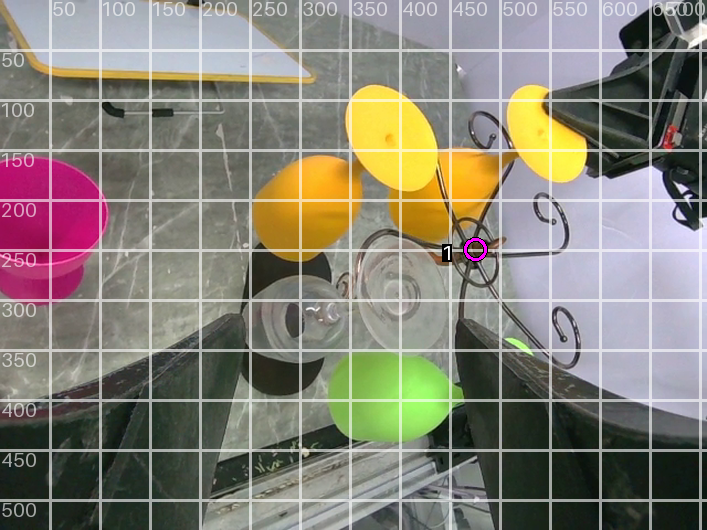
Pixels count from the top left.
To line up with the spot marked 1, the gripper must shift right.
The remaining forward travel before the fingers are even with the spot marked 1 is 143 mm.
